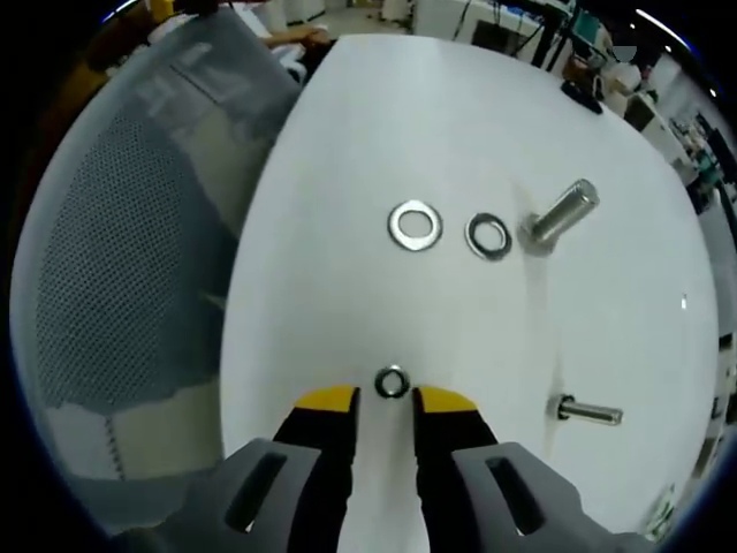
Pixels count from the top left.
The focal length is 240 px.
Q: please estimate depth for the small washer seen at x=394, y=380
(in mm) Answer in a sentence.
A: Its depth is about 124 mm.
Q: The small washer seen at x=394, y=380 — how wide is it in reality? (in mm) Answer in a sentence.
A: I'd estimate 19 mm.
